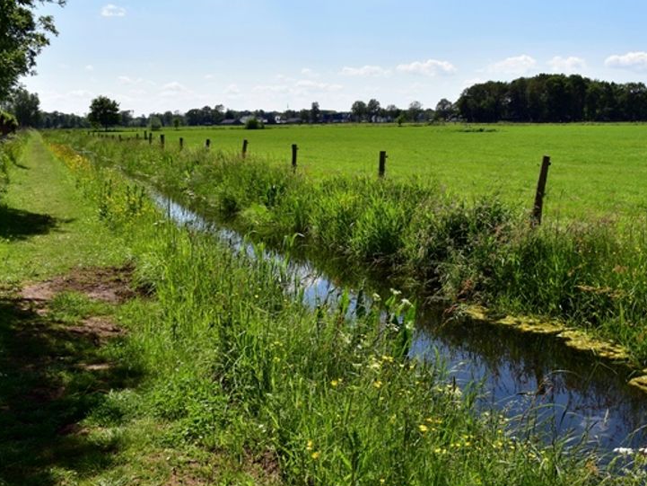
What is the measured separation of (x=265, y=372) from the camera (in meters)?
5.86

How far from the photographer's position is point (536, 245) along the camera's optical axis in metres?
9.56

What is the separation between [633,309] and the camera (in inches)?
311

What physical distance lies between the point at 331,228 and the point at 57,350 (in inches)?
313

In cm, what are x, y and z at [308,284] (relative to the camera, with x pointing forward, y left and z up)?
(943, 23, -67)

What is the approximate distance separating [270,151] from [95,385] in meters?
47.1

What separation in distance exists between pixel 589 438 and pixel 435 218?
6426mm

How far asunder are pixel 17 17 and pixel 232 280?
704cm

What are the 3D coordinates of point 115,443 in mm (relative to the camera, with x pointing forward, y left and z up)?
(5095, 1745, -1692)

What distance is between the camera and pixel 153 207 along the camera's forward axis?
16093 millimetres

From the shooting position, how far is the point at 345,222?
46.0 feet

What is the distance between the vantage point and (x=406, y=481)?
396 cm

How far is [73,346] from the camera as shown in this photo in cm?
740

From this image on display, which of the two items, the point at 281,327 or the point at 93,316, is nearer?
the point at 281,327

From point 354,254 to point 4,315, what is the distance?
699 cm

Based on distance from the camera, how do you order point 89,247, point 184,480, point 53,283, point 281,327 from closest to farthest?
point 184,480 → point 281,327 → point 53,283 → point 89,247

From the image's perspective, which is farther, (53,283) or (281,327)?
(53,283)

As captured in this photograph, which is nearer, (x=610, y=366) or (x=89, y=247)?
(x=610, y=366)

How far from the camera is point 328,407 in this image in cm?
483

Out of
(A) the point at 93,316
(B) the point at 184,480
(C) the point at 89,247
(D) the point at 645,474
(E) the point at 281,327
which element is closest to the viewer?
(D) the point at 645,474

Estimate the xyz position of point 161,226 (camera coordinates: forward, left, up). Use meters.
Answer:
(12.78, 3.44, 0.35)

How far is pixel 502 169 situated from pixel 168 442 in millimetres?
32337

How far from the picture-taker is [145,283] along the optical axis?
9.93 metres
